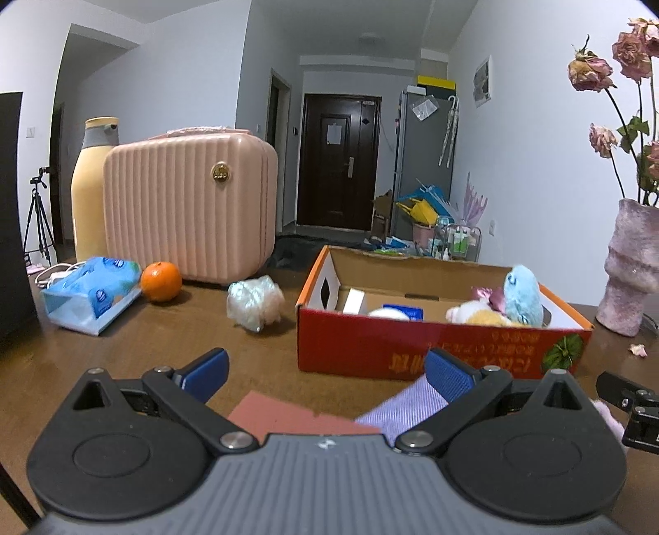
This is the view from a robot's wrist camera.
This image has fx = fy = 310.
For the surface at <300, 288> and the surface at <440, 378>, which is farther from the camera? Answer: the surface at <300, 288>
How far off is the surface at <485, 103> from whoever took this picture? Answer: 170.8 cm
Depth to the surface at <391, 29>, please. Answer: 265.5 cm
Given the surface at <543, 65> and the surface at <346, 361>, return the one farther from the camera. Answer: the surface at <543, 65>
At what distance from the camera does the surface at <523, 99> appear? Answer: 115.7 cm
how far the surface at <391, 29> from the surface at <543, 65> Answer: 259.4 cm
